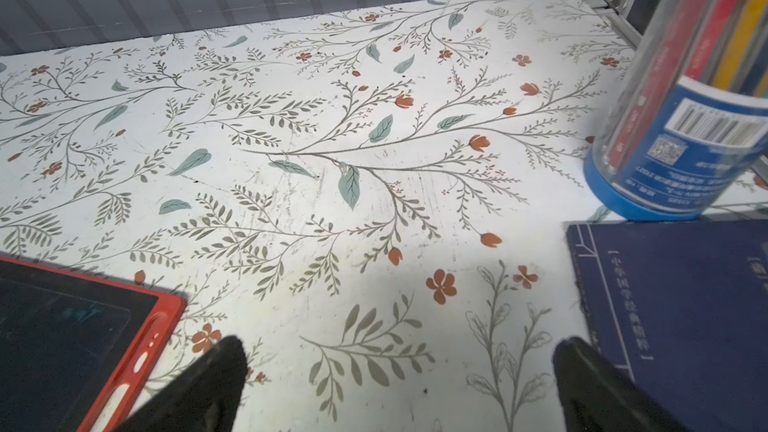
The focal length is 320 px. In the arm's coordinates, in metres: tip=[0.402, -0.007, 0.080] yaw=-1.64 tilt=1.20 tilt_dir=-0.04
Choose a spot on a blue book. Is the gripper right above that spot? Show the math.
Blue book: pixel (729, 312)
Spot straight below the gripper: (415, 398)
Error right in the image ~ 0.142 m
Error up in the image ~ 0.028 m
Image right, in the arm's axes = (cos(yaw), sin(yaw)) = (cos(-1.64), sin(-1.64)) = (-0.069, -0.998)
Image up, in the arm's axes = (-sin(yaw), cos(yaw)) = (0.998, -0.069)
Move = error right * image right + error up * image up = 0.142 * (-0.069, -0.998) + 0.028 * (0.998, -0.069) = (0.018, -0.144) m
Target = tip + move = (0.402, -0.007) + (0.018, -0.144) = (0.420, -0.151) m
Length of the move = sqrt(0.018**2 + (-0.144)**2) = 0.145 m
Lined up (within 0.02 m)? 0.145 >= 0.02, so no
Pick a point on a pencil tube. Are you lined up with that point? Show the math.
Pencil tube: pixel (755, 9)
Spot straight below the gripper: (415, 398)
Error right in the image ~ 0.126 m
Error up in the image ~ 0.090 m
Image right, in the arm's axes = (cos(yaw), sin(yaw)) = (cos(-1.64), sin(-1.64)) = (-0.069, -0.998)
Image up, in the arm's axes = (-sin(yaw), cos(yaw)) = (0.998, -0.069)
Move = error right * image right + error up * image up = 0.126 * (-0.069, -0.998) + 0.090 * (0.998, -0.069) = (0.081, -0.132) m
Target = tip + move = (0.402, -0.007) + (0.081, -0.132) = (0.483, -0.139) m
Length of the move = sqrt(0.081**2 + (-0.132)**2) = 0.155 m
Lined up (within 0.02 m)? 0.155 >= 0.02, so no
